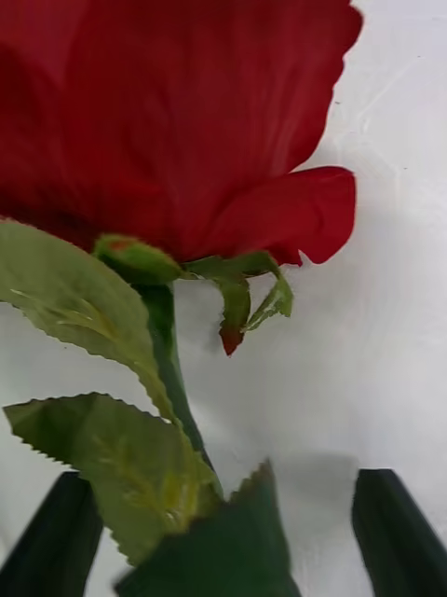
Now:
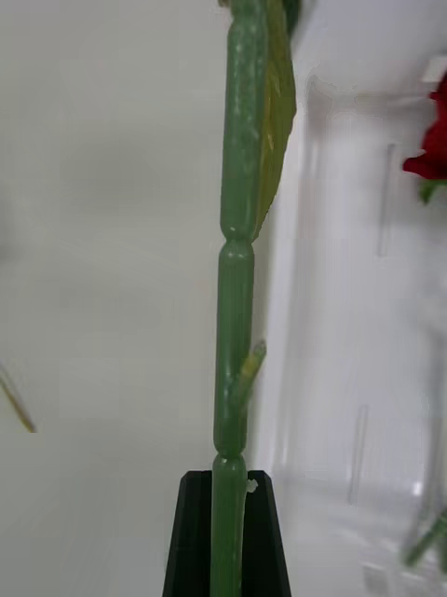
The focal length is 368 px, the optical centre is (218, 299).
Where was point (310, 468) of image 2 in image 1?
out of view
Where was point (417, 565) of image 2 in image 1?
out of view
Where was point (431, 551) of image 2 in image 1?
out of view
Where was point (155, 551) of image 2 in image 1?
out of view
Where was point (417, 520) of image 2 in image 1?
out of view
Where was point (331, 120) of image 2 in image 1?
out of view
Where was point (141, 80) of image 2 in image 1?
out of view
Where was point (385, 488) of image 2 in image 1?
out of view
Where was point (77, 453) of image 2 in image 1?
out of view
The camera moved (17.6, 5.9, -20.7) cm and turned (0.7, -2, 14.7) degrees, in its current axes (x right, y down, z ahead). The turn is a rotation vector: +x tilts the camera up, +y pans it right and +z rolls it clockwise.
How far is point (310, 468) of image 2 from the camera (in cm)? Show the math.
In image 1: out of view, so can't triangulate
Depth by eye: about 26.9 cm
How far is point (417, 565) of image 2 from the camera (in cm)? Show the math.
In image 1: out of view, so can't triangulate
Depth by eye: about 24.8 cm
